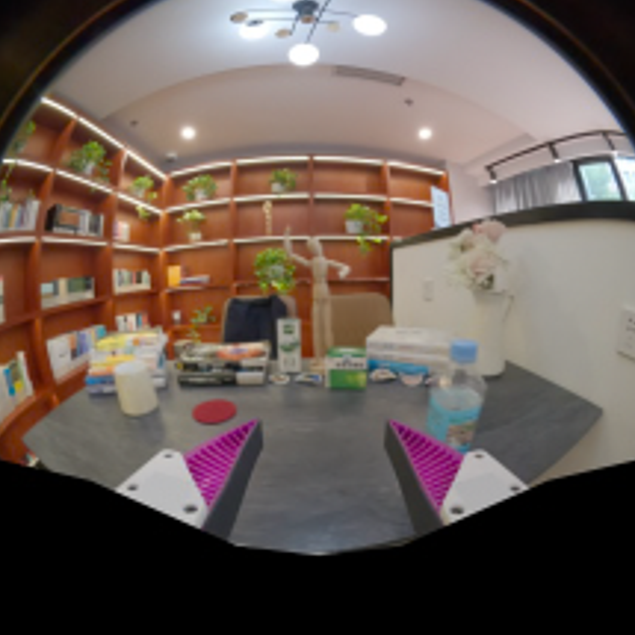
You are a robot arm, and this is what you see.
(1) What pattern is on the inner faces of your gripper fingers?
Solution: Purple parallel ridges
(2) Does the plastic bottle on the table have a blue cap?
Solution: Yes, the bottle's cap is blue.
(3) When you look at this picture and think about how far things are from the camera, which would you say is nearer, the surface at [205, 273] or the grey table at [314, 465]? Answer in a sentence.
Solution: The surface at [205, 273] and the grey table at [314, 465] differ in depth, and the closer of them is the grey table at [314, 465].
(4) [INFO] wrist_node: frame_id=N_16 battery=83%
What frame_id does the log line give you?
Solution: The frame_id is N_16.
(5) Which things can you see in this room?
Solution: Bookshelves, potted plants, books, a table, boxes, a bottle, a wooden figure, flowers in a vase, chairs and ceiling lights
